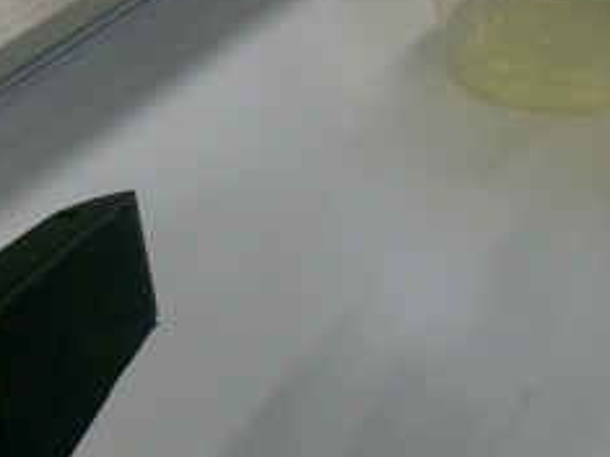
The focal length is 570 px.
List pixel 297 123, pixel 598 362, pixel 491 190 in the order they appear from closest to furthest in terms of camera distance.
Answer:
pixel 598 362, pixel 491 190, pixel 297 123

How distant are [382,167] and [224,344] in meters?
0.070

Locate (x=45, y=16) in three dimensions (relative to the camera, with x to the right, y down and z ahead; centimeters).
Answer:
(-8.7, -7.2, 20.3)

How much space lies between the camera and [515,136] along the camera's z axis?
6.78 inches

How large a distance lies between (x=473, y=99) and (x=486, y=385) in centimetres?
9.6

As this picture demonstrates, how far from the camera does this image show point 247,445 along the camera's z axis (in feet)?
0.437

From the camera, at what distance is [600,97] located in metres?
0.176

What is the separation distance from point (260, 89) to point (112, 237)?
0.414 feet

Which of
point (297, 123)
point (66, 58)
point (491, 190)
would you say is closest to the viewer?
point (491, 190)

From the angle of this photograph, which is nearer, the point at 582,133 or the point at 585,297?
the point at 585,297

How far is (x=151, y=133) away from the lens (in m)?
0.190

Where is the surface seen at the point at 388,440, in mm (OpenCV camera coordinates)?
(19, 49, 129)

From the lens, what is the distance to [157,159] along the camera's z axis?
7.25 inches

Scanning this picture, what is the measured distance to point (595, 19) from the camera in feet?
0.641

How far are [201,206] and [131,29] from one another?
0.089 metres

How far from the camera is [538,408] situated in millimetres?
127

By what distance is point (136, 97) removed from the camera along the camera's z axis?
0.200 m

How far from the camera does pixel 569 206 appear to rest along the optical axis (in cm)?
15.6

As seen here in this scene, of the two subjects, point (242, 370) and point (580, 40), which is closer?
point (242, 370)

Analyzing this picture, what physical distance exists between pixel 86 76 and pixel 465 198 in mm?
138

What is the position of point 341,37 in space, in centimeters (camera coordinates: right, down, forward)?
(1.4, -7.0, 20.6)

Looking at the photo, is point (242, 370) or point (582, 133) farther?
point (582, 133)

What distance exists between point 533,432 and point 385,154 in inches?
3.55
